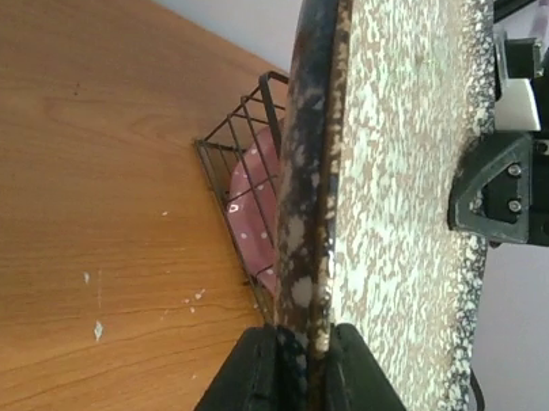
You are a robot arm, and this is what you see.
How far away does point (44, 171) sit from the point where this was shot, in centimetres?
39.7 centimetres, roughly.
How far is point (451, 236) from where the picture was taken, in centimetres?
It's about 27.6 centimetres away.
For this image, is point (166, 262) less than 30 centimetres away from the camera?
No
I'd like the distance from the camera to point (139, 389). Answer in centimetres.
That's 38.9 centimetres.
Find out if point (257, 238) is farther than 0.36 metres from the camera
Yes
